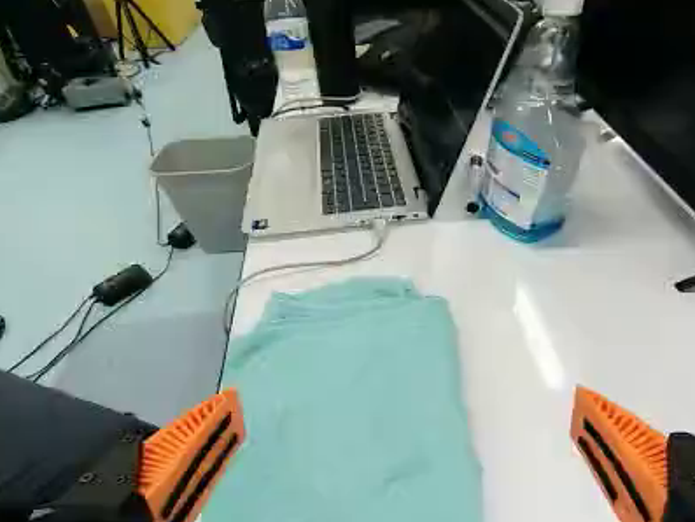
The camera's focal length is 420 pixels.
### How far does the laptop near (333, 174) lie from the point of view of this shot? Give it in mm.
588

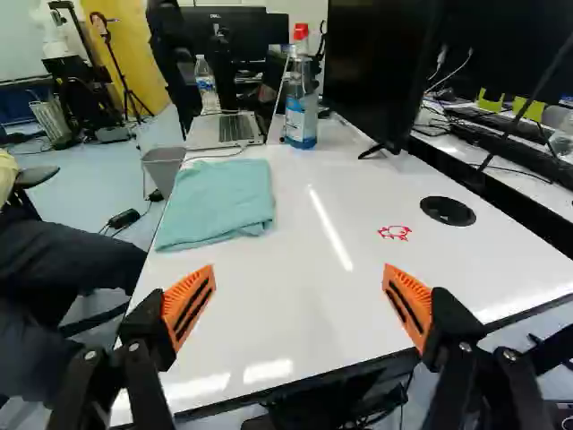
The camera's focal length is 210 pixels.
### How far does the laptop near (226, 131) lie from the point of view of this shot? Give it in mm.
685

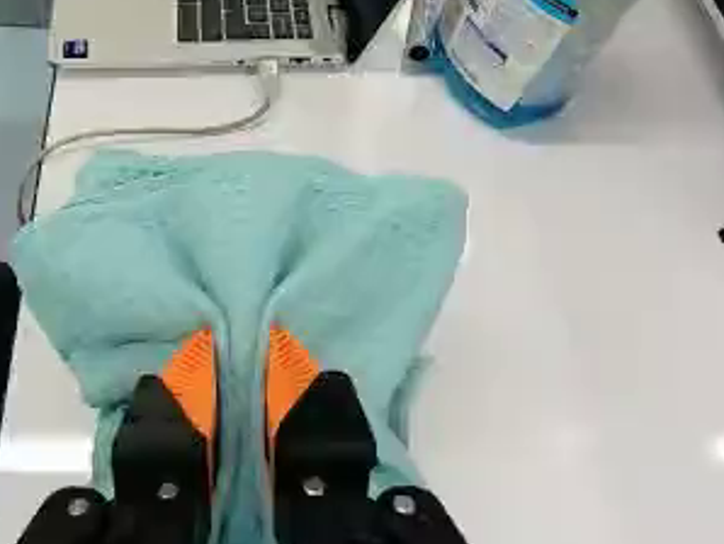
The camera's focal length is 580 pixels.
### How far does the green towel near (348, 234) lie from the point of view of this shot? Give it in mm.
220

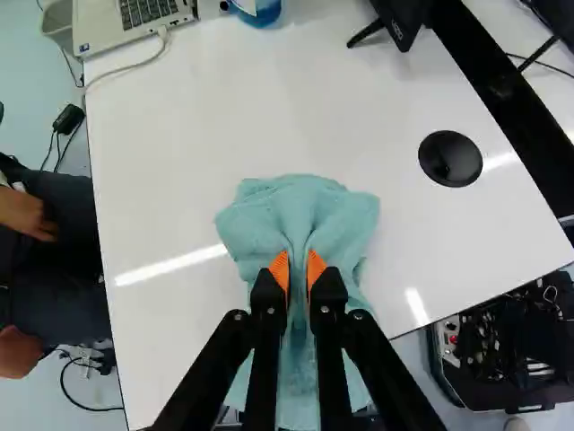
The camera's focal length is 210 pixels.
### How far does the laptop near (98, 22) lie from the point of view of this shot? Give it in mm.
371

